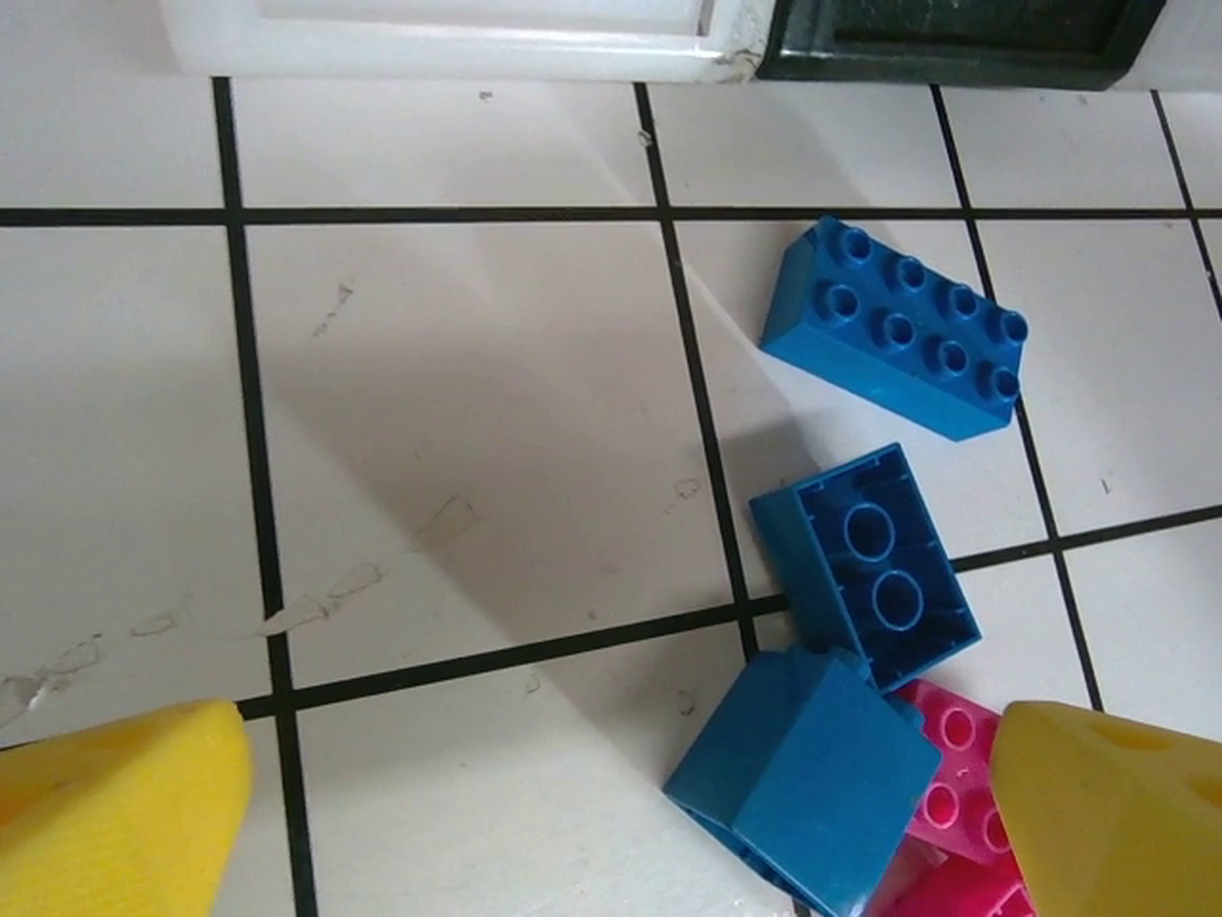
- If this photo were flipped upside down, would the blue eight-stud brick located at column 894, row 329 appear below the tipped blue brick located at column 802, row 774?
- yes
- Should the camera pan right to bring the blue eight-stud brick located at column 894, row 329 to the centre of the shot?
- yes
